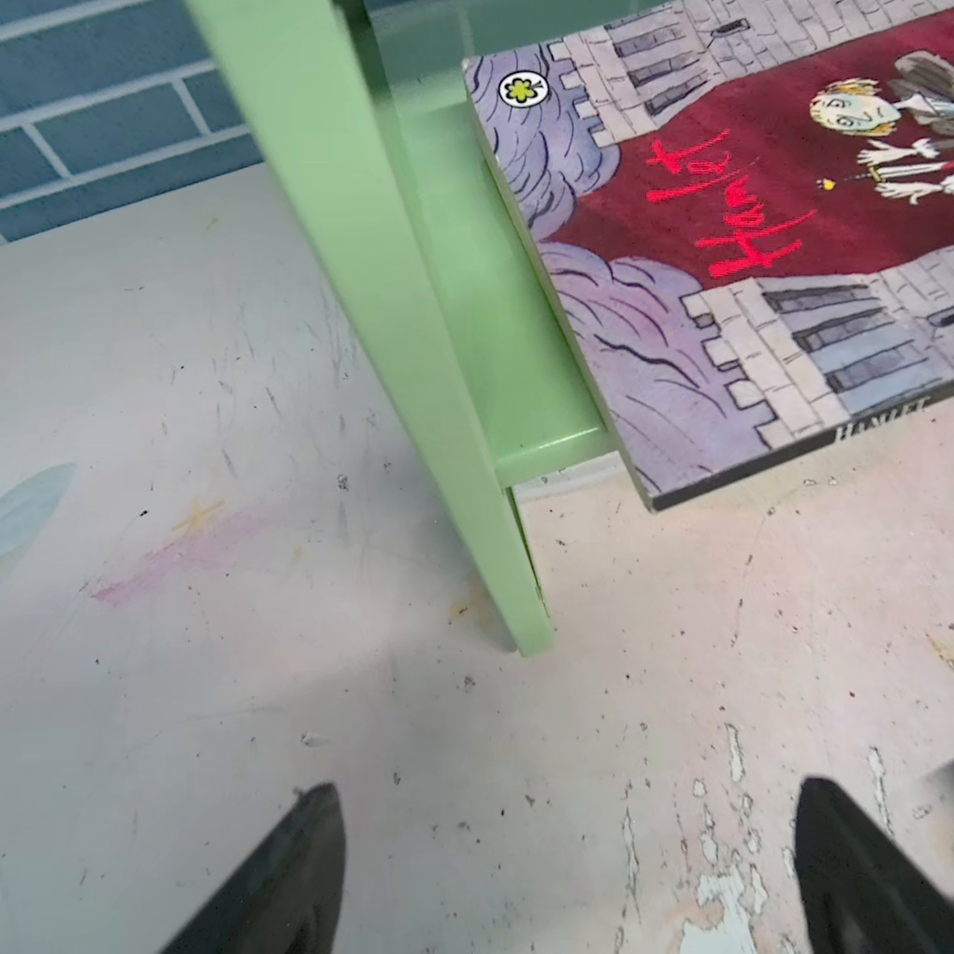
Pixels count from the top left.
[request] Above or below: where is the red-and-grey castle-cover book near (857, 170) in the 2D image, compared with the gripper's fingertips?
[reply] The red-and-grey castle-cover book near (857, 170) appears above the gripper's fingertips in the 2D image.
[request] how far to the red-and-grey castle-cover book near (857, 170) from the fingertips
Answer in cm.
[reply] I estimate 14.7 centimeters.
